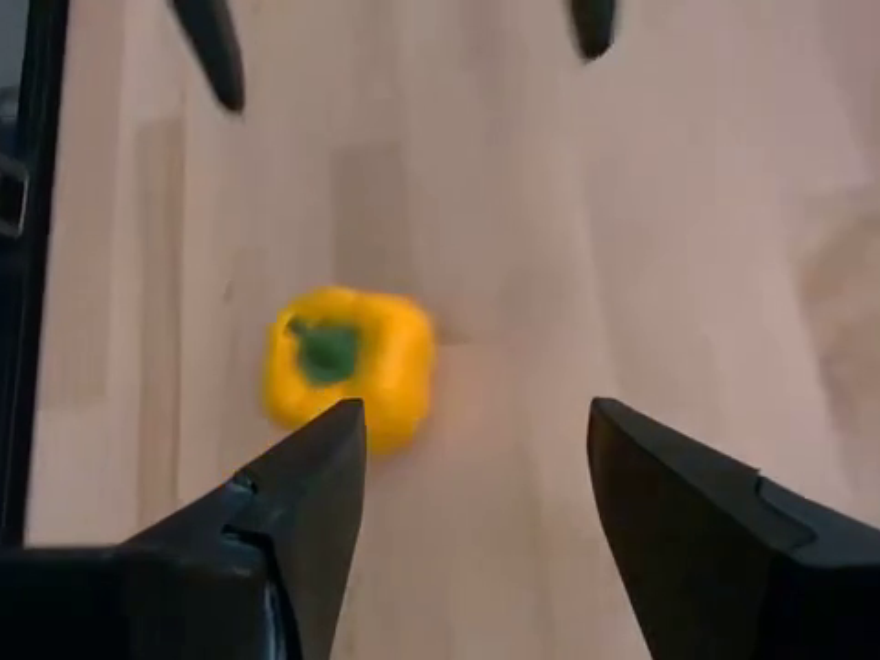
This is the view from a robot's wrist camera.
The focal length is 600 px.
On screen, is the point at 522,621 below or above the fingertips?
Below
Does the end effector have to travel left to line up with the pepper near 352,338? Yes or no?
Yes
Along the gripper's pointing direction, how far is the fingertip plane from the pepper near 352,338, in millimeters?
141 mm
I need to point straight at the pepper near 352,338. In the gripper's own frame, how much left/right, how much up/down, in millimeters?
42 mm to the left, 36 mm down
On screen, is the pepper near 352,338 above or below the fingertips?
Above
